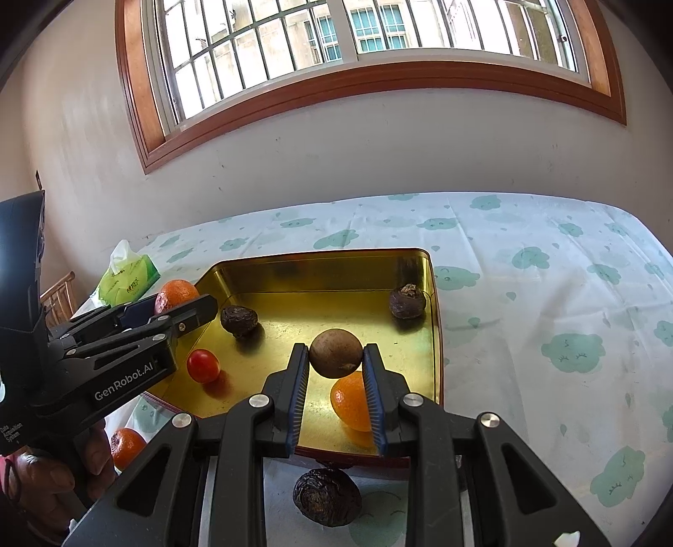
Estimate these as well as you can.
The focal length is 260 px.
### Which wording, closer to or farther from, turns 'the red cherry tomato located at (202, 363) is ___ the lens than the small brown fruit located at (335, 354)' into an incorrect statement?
closer to

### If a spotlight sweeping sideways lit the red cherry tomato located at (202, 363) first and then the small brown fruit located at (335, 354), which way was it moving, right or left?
right

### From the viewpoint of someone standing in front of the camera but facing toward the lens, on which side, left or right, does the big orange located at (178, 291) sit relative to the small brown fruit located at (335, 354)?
right

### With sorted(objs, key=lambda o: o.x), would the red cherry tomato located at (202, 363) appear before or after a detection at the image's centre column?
before

